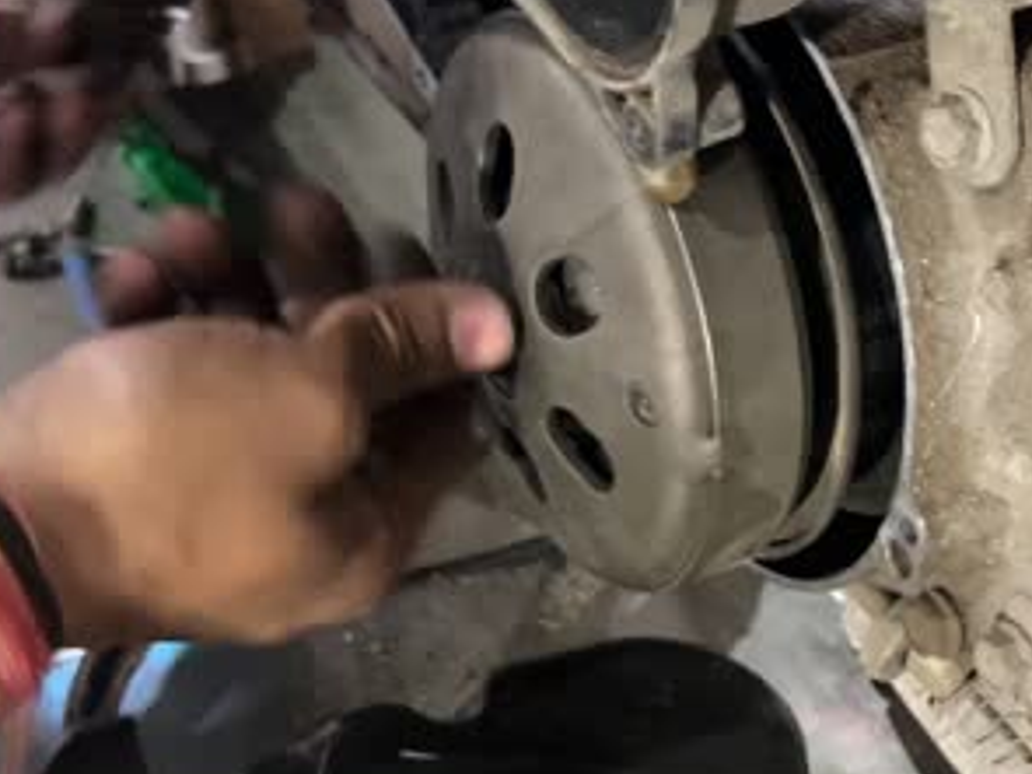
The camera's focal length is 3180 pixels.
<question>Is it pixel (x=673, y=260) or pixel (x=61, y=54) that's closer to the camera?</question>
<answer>pixel (x=673, y=260)</answer>
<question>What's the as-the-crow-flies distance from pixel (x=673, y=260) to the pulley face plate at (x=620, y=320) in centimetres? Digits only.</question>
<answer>2.3</answer>
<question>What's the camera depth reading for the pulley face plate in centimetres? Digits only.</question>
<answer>69.9</answer>
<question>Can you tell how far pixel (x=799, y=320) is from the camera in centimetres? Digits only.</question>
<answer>70.3</answer>
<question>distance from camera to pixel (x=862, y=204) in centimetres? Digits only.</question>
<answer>71.3</answer>
